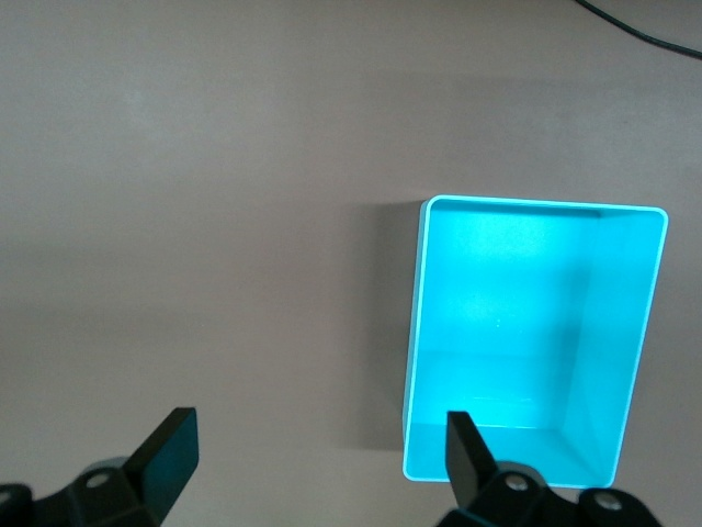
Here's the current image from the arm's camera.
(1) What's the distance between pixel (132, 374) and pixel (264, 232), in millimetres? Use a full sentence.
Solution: Measured in 3D, the distance from pixel (132, 374) to pixel (264, 232) is 253 mm.
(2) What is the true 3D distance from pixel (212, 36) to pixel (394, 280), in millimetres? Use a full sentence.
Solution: Between pixel (212, 36) and pixel (394, 280), the distance is 337 mm.
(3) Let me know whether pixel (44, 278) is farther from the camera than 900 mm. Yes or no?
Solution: no
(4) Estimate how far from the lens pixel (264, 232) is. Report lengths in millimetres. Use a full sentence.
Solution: The estimated depth of pixel (264, 232) from the camera is 497 mm.
